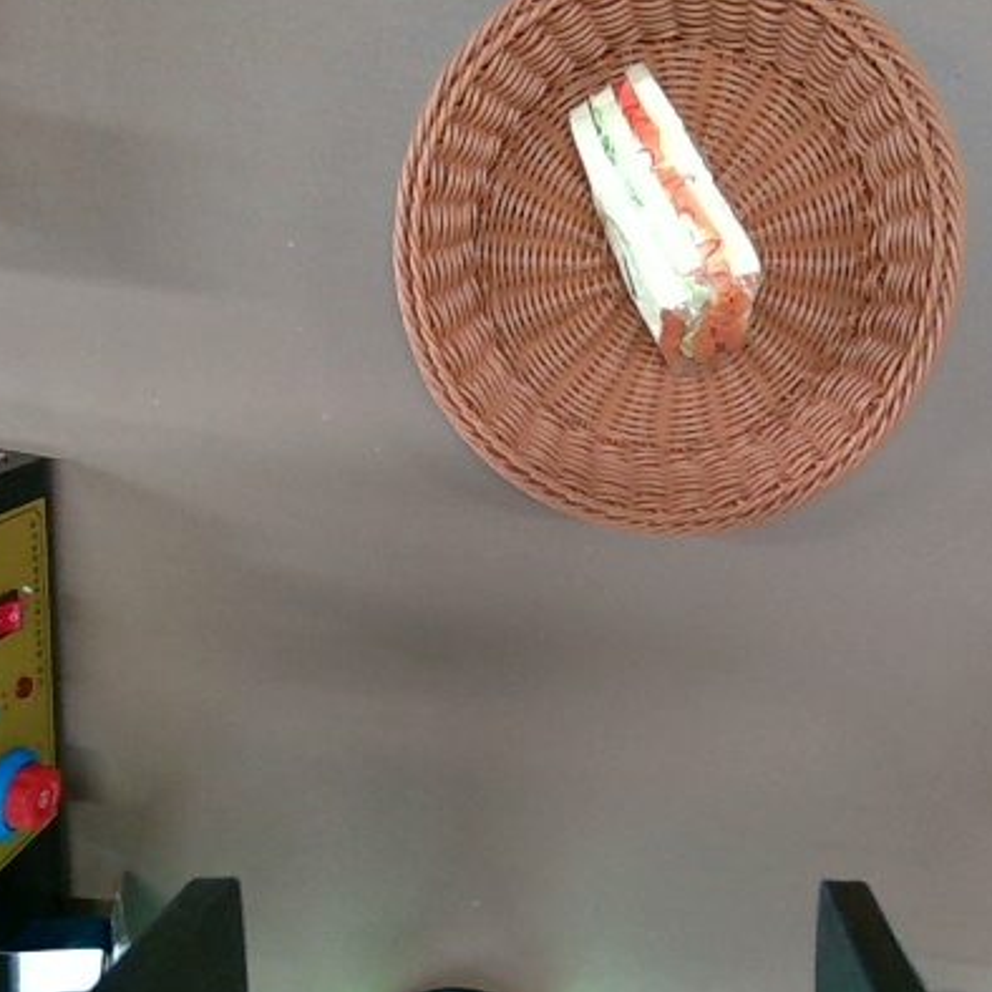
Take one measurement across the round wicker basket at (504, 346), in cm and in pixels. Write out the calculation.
True size ≈ 29.2 cm
Edges: (394, 249), (963, 249)
Apparent size = 963 − 394 = 569 px
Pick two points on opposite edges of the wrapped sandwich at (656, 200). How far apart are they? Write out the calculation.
True size ≈ 14.5 cm
Edges: (602, 92), (730, 348)
Apparent size = √((730 − 602)² + (348 − 92)²) = 286 px
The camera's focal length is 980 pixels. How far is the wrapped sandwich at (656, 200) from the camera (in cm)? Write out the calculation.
Depth = focal length × true size ÷ apparent size = 980 × 14.5 ÷ 286 = 49.7 cm
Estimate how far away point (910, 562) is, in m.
0.61
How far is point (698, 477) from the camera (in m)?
0.57
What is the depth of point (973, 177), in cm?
53.6
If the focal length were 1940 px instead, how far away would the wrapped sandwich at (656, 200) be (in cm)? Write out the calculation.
Depth = focal length × true size ÷ apparent size = 1940 × 14.5 ÷ 286 = 98.4 cm
